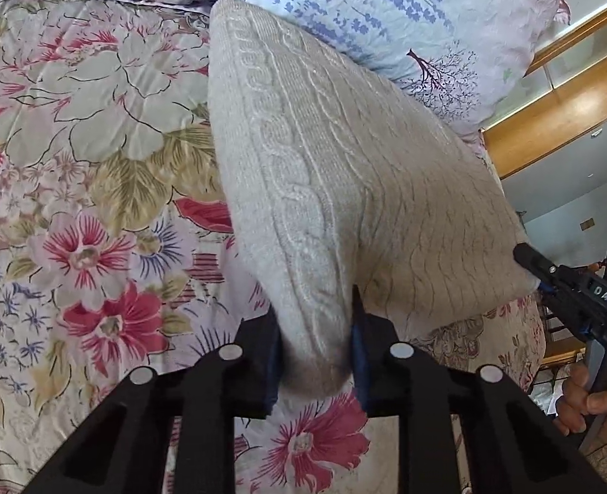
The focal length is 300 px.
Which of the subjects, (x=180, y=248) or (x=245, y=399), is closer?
(x=245, y=399)

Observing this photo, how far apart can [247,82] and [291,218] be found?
0.224ft

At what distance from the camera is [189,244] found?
12.9 cm

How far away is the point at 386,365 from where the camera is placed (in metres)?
0.08

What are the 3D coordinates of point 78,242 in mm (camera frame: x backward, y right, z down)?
(-99, -94, 0)

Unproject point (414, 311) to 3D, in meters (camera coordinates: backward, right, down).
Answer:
(-0.141, 0.055, 0.033)

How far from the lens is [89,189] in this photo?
10.5 cm

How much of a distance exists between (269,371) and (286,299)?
2.5 centimetres

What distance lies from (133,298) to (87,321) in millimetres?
23

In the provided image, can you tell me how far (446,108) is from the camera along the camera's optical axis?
293mm

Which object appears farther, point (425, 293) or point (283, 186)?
point (425, 293)

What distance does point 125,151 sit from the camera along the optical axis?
0.12 m

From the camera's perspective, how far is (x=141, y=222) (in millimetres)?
119

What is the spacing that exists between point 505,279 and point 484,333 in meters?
0.10

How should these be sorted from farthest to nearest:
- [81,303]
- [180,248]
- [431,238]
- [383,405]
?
[431,238], [180,248], [81,303], [383,405]

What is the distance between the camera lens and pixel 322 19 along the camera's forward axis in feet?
0.61

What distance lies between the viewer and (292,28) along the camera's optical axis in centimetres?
16.0

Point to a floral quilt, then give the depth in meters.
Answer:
(65,158), 0.099 meters
